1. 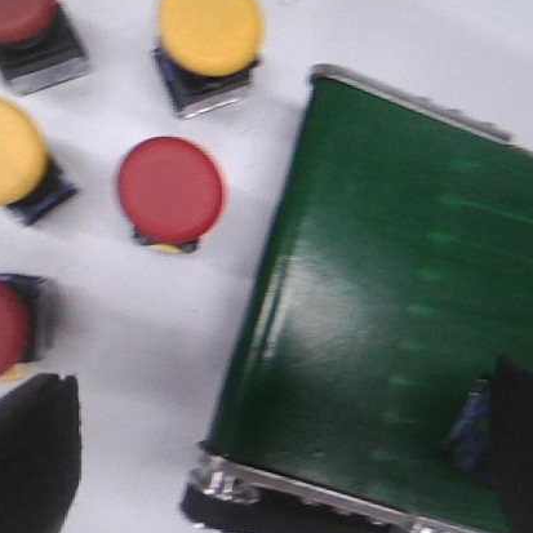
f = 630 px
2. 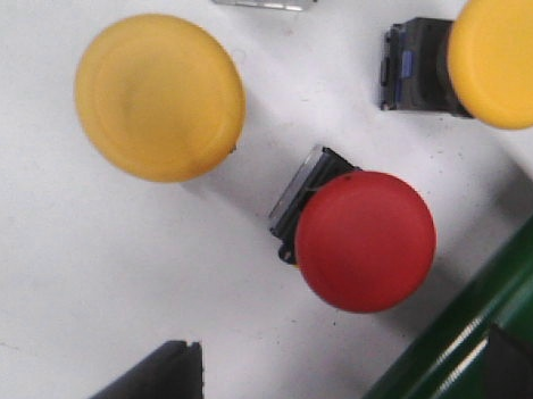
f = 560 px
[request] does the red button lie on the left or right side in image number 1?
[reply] left
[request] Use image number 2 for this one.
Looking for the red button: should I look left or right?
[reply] right
